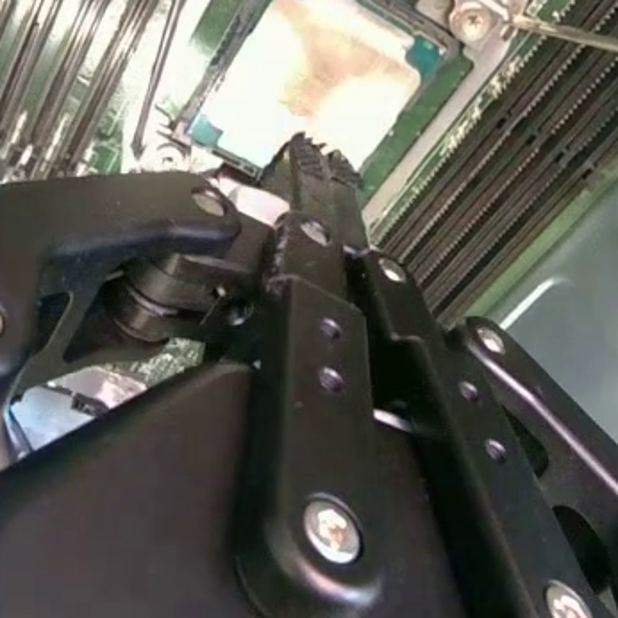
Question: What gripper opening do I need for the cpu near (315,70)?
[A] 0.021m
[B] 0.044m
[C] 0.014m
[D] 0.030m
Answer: B

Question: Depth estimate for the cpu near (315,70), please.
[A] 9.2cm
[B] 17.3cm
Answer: B

